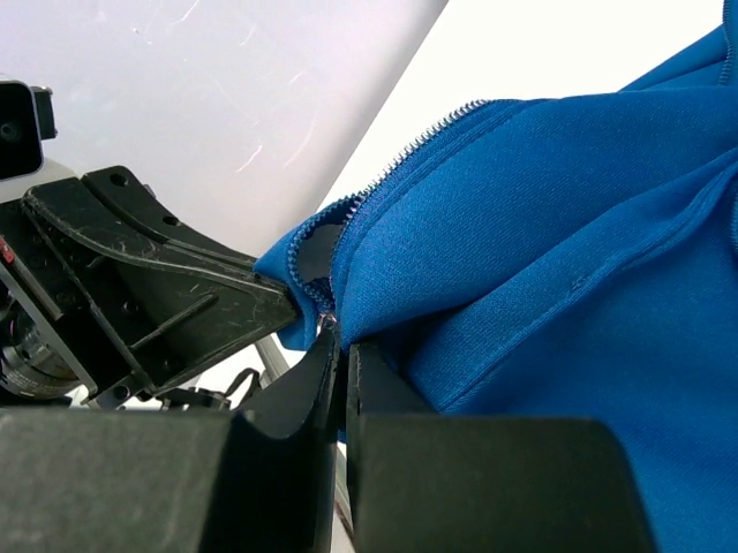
> What's the range from the camera to the jacket at (554, 254) in cm? Round it.
Around 14 cm
> What's the range from the camera to the spot at pixel (419, 241) in cm? Round it.
Around 13 cm
> What's the range from the camera to the spot at pixel (450, 20) in cm? Round it.
Around 74 cm
> What's the range from the camera to the spot at pixel (627, 394) in cm? Round it.
Around 16 cm
> What's the range from the camera to the spot at pixel (659, 222) in cm? Round it.
Around 15 cm
